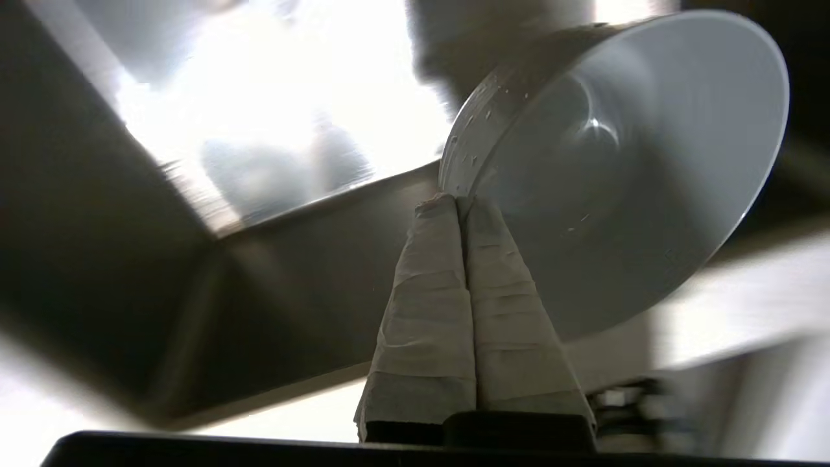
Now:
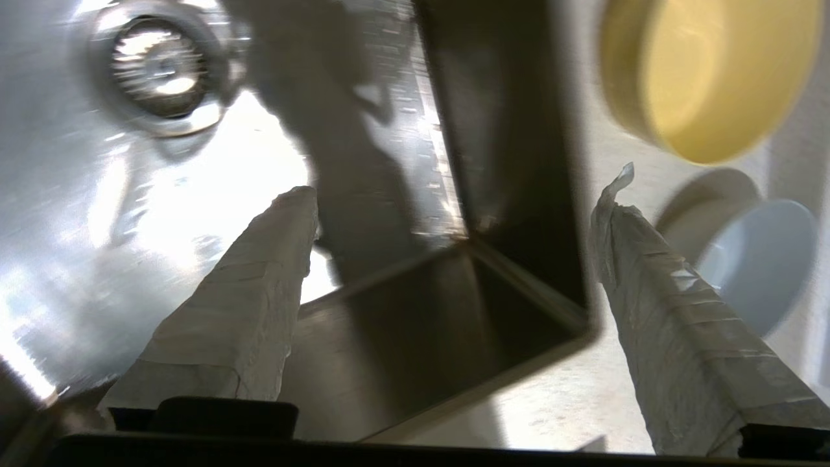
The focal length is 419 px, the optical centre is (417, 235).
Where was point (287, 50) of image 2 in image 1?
out of view
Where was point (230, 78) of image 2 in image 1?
out of view
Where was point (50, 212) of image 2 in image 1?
[196, 27]
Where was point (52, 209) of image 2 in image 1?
[199, 23]
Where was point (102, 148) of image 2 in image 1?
out of view
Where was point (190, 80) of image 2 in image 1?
out of view
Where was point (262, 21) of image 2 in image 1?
out of view
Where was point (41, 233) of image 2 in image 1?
[190, 52]
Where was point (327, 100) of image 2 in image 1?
out of view
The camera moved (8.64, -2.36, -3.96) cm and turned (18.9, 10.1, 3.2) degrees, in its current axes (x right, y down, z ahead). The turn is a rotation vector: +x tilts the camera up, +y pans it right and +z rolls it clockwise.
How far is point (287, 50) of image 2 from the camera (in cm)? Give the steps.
Match in image 1: out of view, so can't triangulate
Depth ~ 39.0 cm
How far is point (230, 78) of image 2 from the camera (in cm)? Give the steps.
Match in image 1: out of view, so can't triangulate
Depth ~ 38.3 cm
